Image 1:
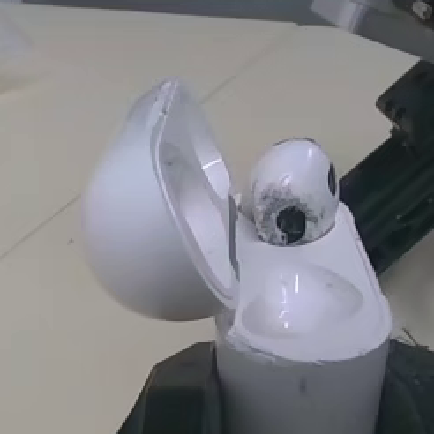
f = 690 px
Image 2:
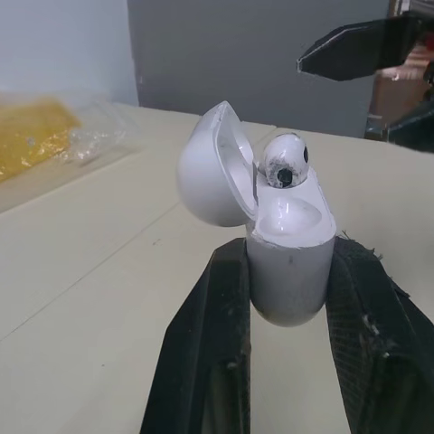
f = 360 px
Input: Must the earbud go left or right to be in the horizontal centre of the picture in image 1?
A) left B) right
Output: A) left
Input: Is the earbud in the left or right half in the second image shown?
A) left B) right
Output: B) right
